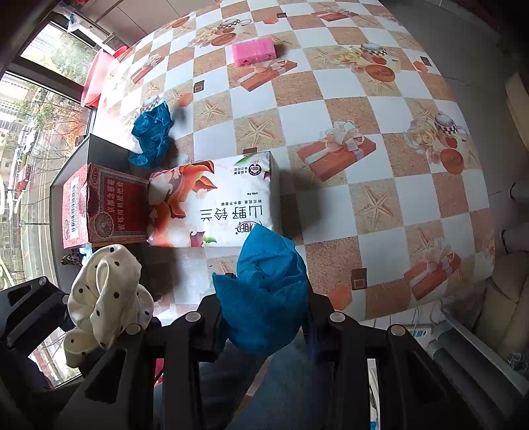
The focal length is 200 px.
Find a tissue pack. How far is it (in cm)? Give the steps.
Position in the image: (215, 201)
Edges: (209, 159), (216, 247)
Size in pixels = √((216 - 209)² + (247 - 159)²) = 88 px
Real size ≈ 9.0 cm
Distance = focal length · real size / size in pixels = 200 · 9.0 / 88 = 20.5 cm
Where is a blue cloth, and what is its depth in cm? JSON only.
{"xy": [264, 291], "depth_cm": 7.6}
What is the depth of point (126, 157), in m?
0.290
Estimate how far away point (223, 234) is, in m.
0.192
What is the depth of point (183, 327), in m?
0.069
